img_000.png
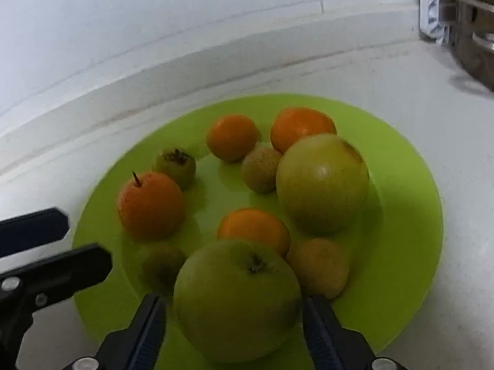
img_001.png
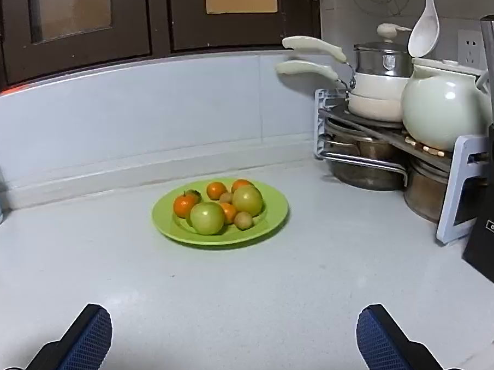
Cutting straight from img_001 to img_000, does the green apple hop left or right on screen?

right

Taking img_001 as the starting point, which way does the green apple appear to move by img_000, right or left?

right

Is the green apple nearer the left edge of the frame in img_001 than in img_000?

yes

